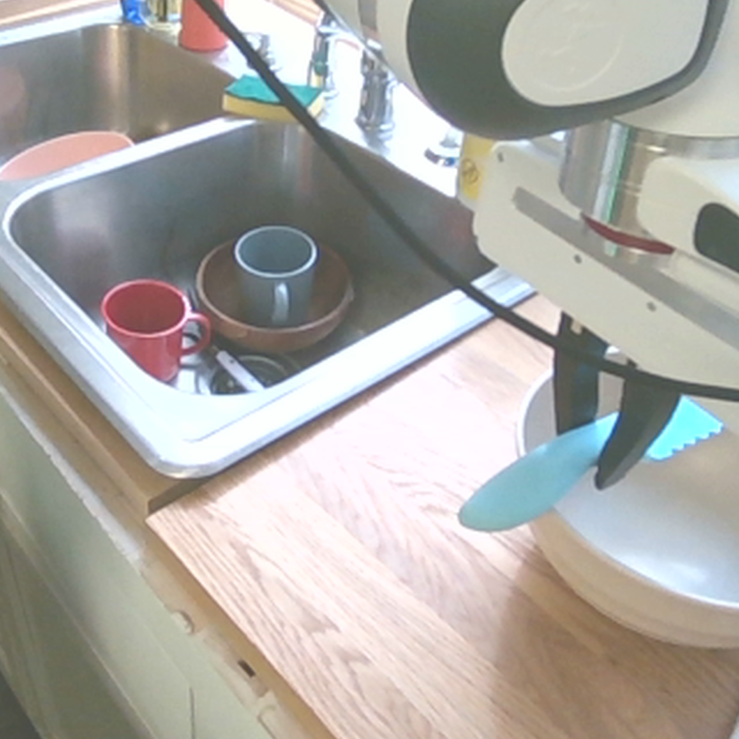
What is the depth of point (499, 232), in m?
0.48
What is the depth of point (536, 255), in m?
0.46
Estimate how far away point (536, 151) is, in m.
0.44
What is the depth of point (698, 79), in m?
0.31
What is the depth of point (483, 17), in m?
0.28
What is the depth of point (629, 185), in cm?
36.0
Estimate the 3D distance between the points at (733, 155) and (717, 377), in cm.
9.8
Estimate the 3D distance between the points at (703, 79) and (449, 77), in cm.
10.2
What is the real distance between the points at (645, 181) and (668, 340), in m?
0.08
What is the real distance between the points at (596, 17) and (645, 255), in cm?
15.2
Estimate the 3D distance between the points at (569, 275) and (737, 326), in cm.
8.9
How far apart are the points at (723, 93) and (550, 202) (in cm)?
11.9
